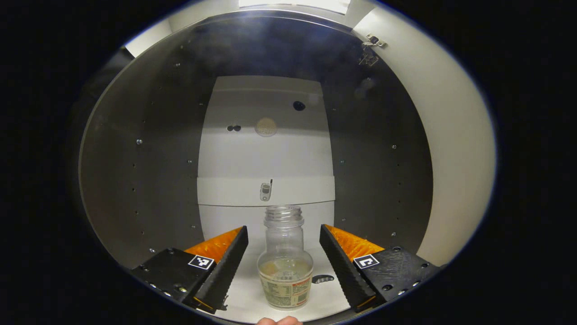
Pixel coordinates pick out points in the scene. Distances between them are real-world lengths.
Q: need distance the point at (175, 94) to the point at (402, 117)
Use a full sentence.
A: The distance from the point at (175, 94) to the point at (402, 117) is 368 millimeters.
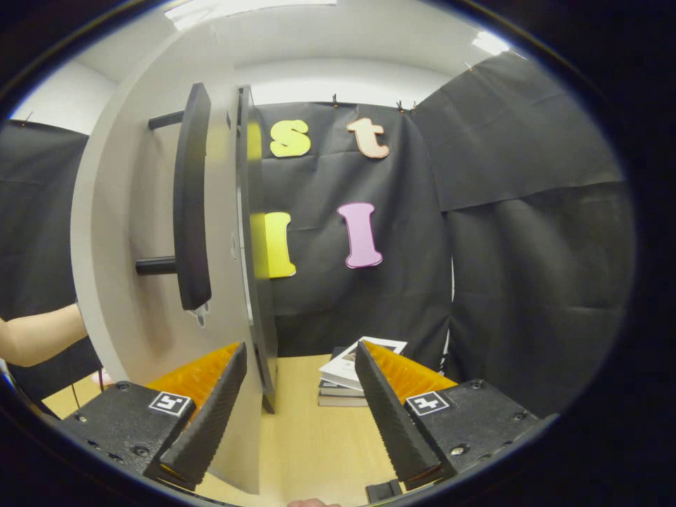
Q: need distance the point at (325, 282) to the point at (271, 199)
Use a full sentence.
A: The distance from the point at (325, 282) to the point at (271, 199) is 428 millimeters.
